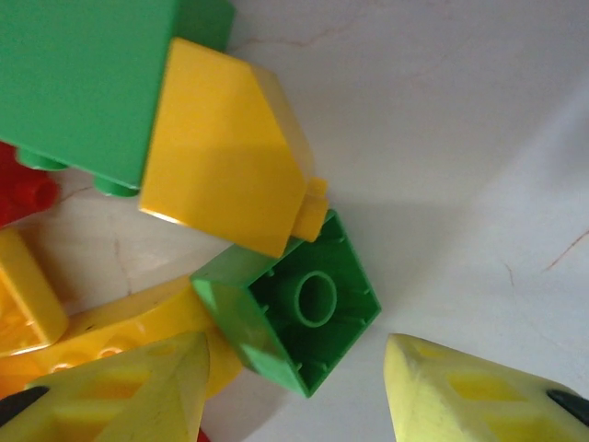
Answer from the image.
Has the upside-down small green brick @ 299,313 got more than 6 centimeters of space between it and the camera? Answer: Yes.
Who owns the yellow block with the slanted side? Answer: The photo can't show who owns it.
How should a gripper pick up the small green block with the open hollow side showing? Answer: Grip it gently by opposite outer sides.
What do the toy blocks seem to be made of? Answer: Hard, smooth plastic.
Give the depth of pixel 459,128 relative to the camera. Measure in centimetres. Answer: 8.8
